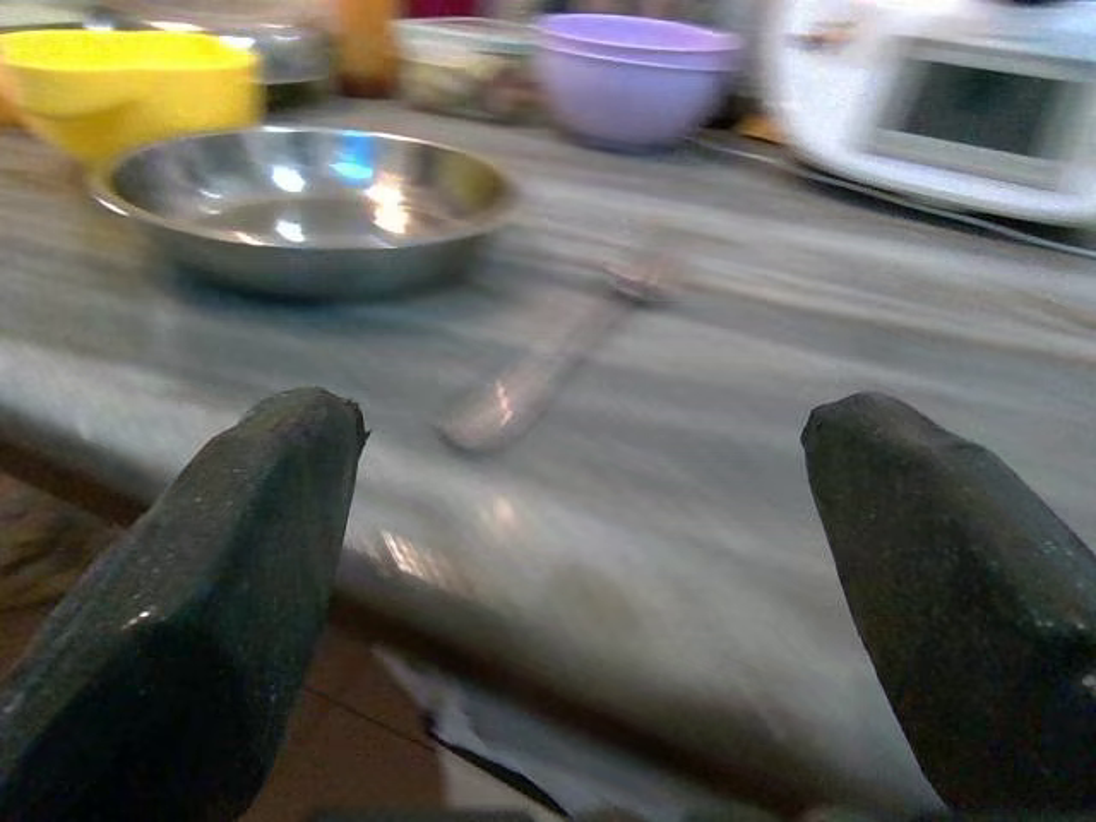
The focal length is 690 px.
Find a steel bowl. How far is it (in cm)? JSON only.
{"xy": [271, 209], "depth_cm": 29.0}
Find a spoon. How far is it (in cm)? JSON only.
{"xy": [500, 410], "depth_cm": 19.4}
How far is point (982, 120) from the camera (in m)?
0.401
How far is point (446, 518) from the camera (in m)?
0.156
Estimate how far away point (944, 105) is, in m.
0.410
